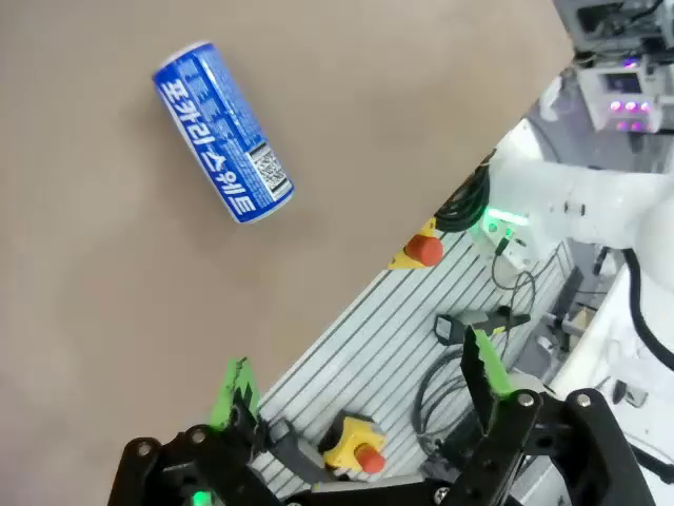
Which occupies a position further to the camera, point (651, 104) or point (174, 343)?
point (651, 104)

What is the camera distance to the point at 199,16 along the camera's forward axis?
0.830 ft

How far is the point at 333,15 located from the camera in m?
0.302

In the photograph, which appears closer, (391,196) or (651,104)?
(391,196)

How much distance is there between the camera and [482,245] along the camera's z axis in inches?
24.43

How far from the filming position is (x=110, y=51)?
0.229m

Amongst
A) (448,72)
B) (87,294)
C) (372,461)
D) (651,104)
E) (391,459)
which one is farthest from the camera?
(651,104)

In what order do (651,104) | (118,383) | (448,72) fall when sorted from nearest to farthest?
(118,383) → (448,72) → (651,104)

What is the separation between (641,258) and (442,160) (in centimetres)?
27.4

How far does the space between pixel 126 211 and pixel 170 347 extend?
0.403ft

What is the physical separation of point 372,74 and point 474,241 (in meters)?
0.379

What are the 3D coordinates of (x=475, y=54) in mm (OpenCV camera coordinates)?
(161, -239, 383)

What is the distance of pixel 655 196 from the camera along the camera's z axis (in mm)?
344

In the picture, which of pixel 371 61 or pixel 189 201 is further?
pixel 371 61

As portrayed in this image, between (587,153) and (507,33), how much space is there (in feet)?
7.662

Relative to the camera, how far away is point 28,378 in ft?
0.814

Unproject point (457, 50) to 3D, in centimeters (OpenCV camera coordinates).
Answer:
(13.4, -23.4, 37.1)

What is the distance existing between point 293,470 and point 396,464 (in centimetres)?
26.1

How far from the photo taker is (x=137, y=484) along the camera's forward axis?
0.075m

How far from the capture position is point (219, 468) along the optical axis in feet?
0.276

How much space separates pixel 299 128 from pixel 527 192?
1.266ft

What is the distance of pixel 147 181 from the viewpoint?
0.270 metres

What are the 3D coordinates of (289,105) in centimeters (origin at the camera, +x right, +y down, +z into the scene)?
(-4.2, -13.0, 30.7)
